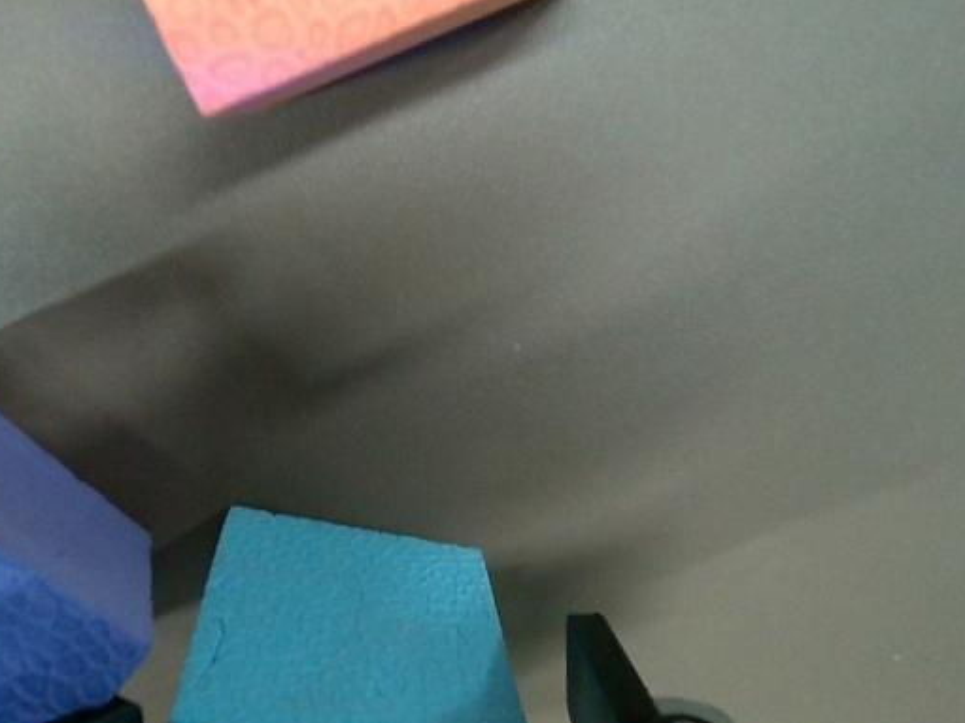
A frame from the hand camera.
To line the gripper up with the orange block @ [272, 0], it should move 0.3 cm to the left and 10.5 cm up.
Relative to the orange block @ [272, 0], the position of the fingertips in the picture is lower.
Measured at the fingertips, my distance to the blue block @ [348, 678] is 4.1 cm.
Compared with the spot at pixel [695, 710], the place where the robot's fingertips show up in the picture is higher.
